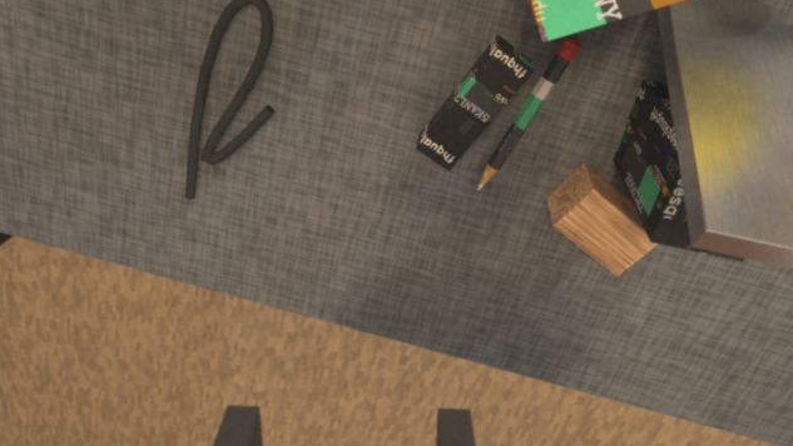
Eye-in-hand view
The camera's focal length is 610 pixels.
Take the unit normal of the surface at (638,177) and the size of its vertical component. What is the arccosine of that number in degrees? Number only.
90
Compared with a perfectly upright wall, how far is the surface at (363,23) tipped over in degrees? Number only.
90
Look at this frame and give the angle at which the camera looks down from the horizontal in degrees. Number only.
59
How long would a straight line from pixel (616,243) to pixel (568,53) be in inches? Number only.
4.2
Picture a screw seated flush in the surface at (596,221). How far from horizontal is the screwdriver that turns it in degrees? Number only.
90
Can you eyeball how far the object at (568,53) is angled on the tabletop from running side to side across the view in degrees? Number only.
64
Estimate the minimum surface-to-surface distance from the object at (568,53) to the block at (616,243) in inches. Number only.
1.4
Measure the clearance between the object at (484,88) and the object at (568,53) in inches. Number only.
0.4
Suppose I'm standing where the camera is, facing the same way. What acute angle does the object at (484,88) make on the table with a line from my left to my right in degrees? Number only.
55
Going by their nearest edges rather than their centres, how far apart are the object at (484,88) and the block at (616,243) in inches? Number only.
2.4
